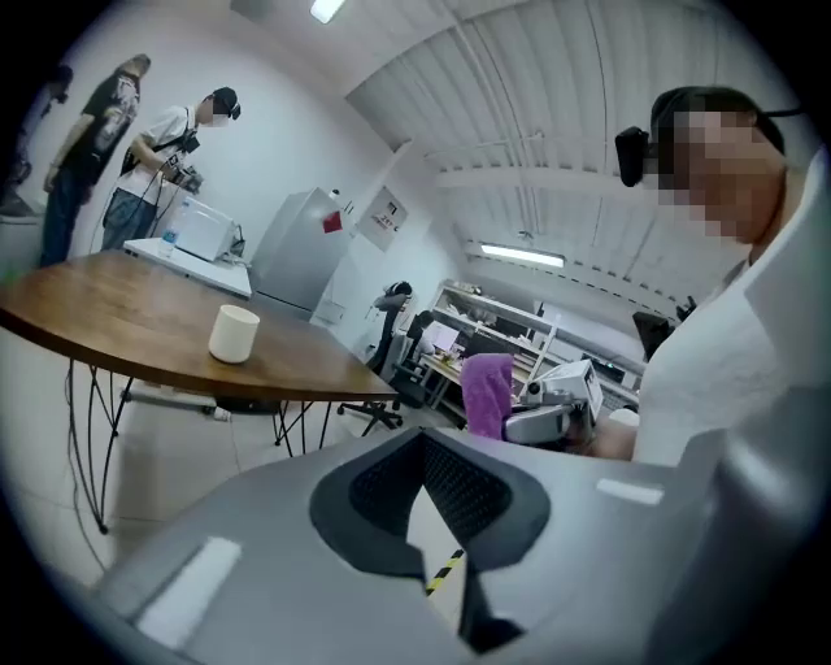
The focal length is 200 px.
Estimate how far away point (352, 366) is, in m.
0.71
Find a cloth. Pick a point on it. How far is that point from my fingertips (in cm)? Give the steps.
Where the fingertips would meet: pixel (433, 421), depth ≈ 11.0 cm
Cloth: pixel (487, 394), depth ≈ 17.6 cm
Ahead = object depth − fingertip depth = 17.6 − 11.0 = 6.6 cm
Right of the fingertips ≈ 5.6 cm
Down from the fingertips ≈ 0.7 cm
Straight-line distance = √(ahead² + right² + down²) = √(6.6² + 5.6² + 0.7²) = 8.7 cm
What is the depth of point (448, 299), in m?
3.75
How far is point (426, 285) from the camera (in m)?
3.30
